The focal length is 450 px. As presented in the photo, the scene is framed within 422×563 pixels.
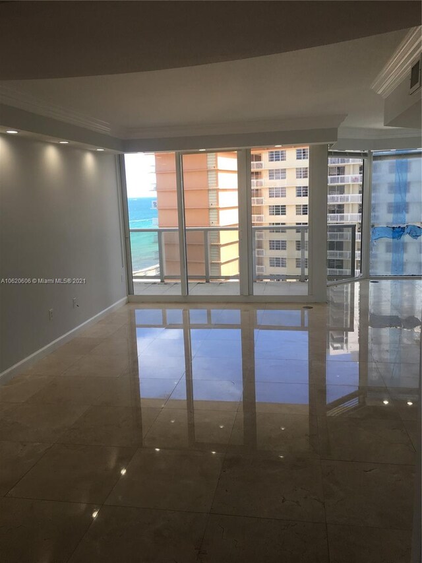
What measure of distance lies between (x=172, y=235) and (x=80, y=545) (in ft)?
17.5

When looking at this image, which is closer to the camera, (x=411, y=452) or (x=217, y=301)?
(x=411, y=452)

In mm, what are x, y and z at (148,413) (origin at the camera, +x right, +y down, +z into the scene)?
(-486, 1018, 3510)

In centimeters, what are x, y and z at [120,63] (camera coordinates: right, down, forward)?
(-44, -105, 219)

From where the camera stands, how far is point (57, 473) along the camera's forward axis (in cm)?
276

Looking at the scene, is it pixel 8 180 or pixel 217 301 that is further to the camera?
pixel 217 301

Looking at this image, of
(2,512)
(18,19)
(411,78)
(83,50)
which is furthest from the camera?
(411,78)

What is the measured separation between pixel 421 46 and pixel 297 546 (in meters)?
3.30

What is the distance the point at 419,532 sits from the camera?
1.63 metres

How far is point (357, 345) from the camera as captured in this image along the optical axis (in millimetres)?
4867

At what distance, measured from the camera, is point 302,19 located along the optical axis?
172 cm

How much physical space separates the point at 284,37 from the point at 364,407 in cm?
267

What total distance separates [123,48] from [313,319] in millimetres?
4529

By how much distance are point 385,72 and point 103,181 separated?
155 inches

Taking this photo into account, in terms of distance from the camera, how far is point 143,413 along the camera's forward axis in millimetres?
3512

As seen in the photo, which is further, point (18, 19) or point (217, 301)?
point (217, 301)

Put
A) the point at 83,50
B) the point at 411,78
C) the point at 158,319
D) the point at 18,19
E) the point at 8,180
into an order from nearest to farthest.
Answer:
the point at 18,19, the point at 83,50, the point at 411,78, the point at 8,180, the point at 158,319

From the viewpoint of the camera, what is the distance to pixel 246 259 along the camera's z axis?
698 cm

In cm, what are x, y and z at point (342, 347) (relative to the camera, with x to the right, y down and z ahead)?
(139, 70, 481)

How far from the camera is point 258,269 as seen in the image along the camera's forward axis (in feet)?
23.1

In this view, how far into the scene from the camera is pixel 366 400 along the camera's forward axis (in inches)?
141

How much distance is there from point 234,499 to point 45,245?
341cm

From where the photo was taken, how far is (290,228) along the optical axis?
6934 millimetres
